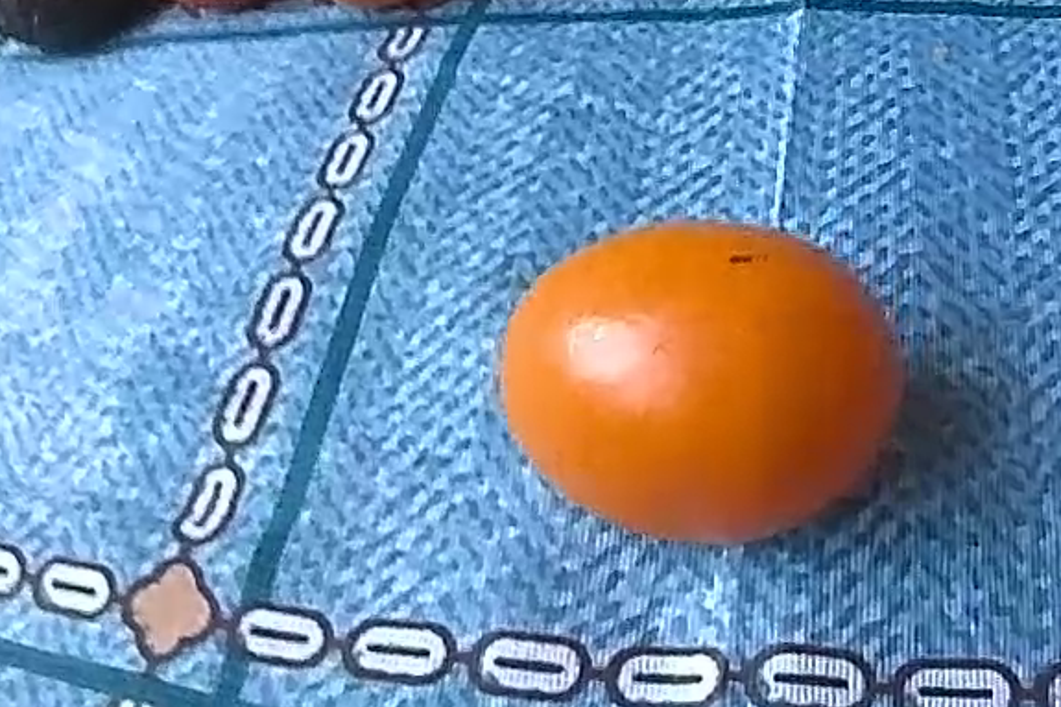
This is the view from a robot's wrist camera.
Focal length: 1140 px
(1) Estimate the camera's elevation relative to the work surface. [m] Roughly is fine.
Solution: The lens's height over the work surface is 0.11 m.
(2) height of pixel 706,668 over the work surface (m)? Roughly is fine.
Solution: Relative to the work surface, the height of pixel 706,668 is 0.00 m.
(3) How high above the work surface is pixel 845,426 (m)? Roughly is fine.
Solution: Relative to the work surface, the height of pixel 845,426 is 0.02 m.
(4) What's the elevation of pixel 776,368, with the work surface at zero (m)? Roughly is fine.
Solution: Pixel 776,368 is 0.03 m above the work surface.
